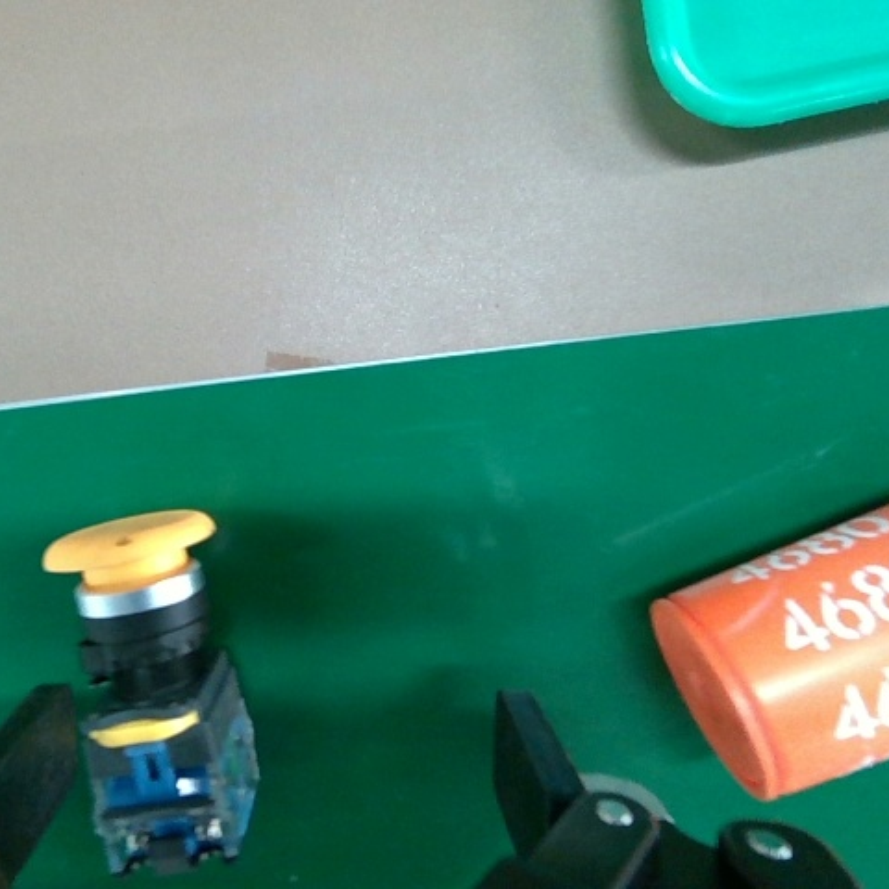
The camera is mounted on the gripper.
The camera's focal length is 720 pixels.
- Suppose a light puff of air blows the yellow-capped push-button switch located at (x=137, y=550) slightly toward the camera's left. Do the yellow-capped push-button switch and the numbered orange cylinder located at (x=797, y=649) end up closer together or further apart?
= further apart
- In the camera's view, should the gripper head left or right to get from the numbered orange cylinder located at (x=797, y=649) to the yellow-capped push-button switch?
= left
- If the camera had to dodge the green tray located at (x=743, y=63), which way should it dodge, right or left?
= left
- To slide the green tray located at (x=743, y=63) to the horizontal centre of the photo, which way should it move, left or right?
= left
